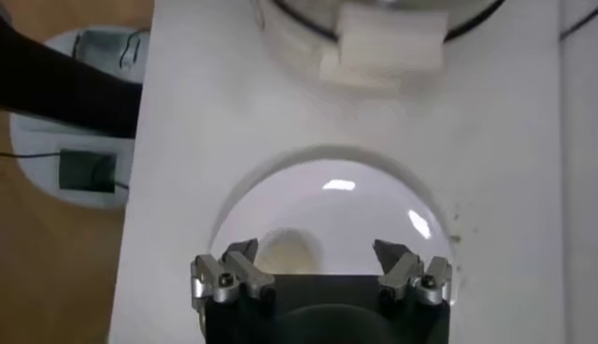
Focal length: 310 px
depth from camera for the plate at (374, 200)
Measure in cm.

40.4 cm

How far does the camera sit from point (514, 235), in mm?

420 mm

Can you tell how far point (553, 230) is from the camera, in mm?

422 mm

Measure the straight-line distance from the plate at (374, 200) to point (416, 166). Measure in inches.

3.1 in

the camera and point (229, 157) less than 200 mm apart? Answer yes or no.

No

